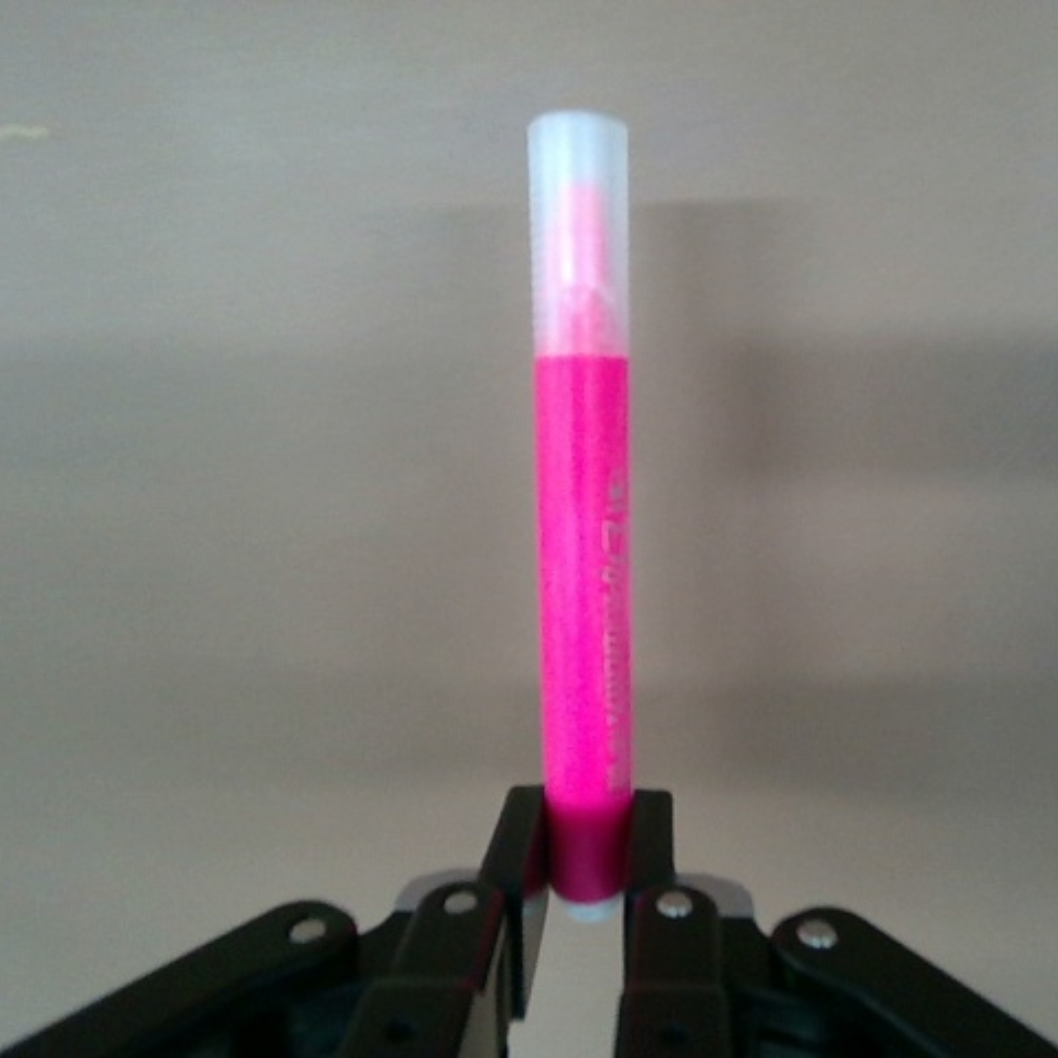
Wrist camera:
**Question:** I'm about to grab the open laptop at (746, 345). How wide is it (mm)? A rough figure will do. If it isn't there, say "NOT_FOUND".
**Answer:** NOT_FOUND

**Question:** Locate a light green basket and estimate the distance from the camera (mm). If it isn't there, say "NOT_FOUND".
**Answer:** NOT_FOUND

